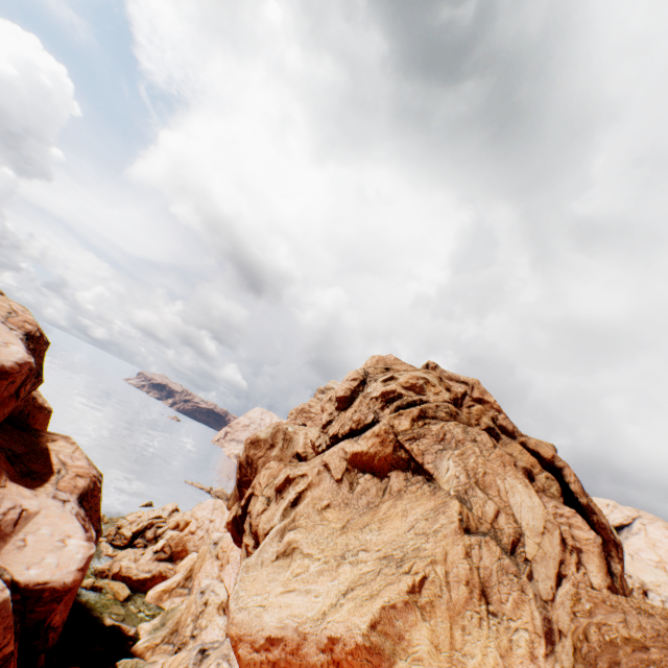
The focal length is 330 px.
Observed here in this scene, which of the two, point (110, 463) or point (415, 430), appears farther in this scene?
point (110, 463)

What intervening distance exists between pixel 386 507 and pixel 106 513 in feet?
187

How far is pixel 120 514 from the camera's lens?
58562 mm

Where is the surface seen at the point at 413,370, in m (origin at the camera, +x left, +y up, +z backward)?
(-8.29, -3.74, -34.66)

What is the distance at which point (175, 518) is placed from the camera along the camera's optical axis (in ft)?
176

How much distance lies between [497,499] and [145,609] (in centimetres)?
4099

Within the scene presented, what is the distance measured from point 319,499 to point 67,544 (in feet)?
55.2

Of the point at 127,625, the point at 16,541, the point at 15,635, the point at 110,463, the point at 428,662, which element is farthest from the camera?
the point at 110,463

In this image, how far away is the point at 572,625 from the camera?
19.9m

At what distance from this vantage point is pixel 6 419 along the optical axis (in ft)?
97.0

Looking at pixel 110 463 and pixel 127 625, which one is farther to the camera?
pixel 110 463

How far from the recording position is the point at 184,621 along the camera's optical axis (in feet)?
104

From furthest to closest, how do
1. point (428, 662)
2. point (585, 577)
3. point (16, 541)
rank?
point (585, 577) > point (16, 541) > point (428, 662)

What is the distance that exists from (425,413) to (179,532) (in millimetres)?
41388

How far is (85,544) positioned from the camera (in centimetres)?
2288

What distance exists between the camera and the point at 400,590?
17547 millimetres

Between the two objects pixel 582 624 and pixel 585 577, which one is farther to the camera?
pixel 585 577

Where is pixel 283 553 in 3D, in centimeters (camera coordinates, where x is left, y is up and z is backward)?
(312, -1353, -2056)

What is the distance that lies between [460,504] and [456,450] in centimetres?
428

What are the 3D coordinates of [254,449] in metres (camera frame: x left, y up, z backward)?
(10.21, -14.75, -42.72)

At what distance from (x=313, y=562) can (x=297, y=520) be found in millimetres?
3201

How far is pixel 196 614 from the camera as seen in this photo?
30.8m

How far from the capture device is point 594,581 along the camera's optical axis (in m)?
23.2
